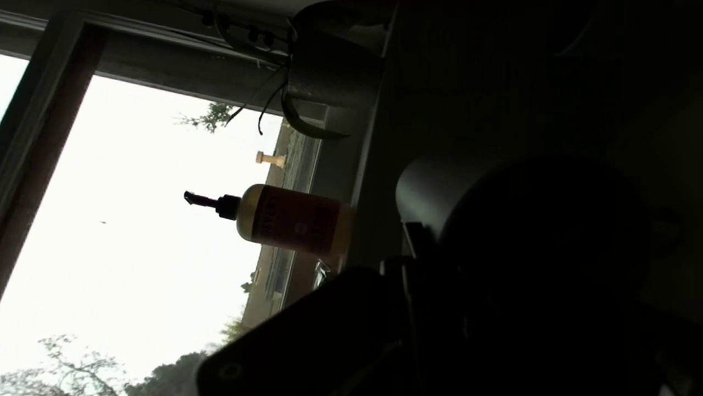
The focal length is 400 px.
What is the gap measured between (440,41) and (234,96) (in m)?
0.30

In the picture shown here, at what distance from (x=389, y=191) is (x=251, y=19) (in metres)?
0.31

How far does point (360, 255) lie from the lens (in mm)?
429

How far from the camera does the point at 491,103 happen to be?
0.50m

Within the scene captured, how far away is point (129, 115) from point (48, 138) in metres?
0.11

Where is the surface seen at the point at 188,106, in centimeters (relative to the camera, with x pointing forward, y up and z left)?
(60.8, 14.2, 25.1)

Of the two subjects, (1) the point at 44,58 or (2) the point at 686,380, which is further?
(1) the point at 44,58

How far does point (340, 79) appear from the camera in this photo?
0.51m

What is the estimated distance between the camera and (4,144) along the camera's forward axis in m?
0.52

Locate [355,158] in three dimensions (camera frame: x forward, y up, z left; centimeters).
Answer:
(56.3, 6.0, -0.1)

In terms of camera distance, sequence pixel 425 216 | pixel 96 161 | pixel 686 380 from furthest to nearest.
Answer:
pixel 96 161
pixel 425 216
pixel 686 380

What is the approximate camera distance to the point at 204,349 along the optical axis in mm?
586

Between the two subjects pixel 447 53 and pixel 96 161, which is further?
pixel 96 161

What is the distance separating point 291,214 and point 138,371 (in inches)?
14.09

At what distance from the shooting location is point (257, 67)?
59.4 cm

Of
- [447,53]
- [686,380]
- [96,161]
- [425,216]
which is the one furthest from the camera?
[96,161]

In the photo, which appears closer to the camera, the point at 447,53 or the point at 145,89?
the point at 447,53

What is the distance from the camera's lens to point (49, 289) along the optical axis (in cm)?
57.3

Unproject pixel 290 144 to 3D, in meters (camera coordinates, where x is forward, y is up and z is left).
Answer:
(0.608, 0.085, 0.098)

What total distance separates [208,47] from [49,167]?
27.3cm

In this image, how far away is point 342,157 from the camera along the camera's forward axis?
0.57 meters

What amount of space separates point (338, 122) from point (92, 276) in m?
0.42

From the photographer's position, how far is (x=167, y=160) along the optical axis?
1.987ft
